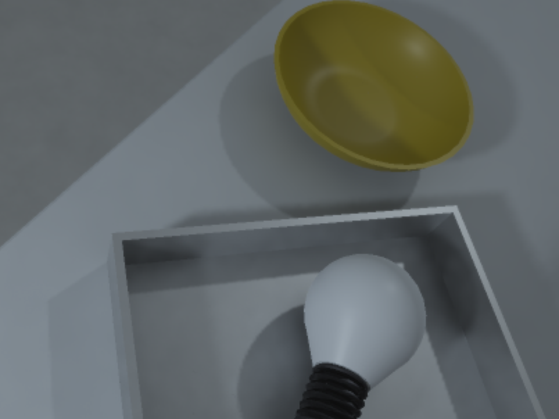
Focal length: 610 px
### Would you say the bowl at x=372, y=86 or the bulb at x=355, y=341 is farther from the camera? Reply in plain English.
Probably the bowl.

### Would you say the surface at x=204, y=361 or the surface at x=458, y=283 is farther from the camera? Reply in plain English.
Probably the surface at x=458, y=283.

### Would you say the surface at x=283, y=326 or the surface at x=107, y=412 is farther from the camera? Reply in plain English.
Probably the surface at x=283, y=326.

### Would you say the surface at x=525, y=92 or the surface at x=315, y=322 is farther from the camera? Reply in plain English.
Probably the surface at x=525, y=92.

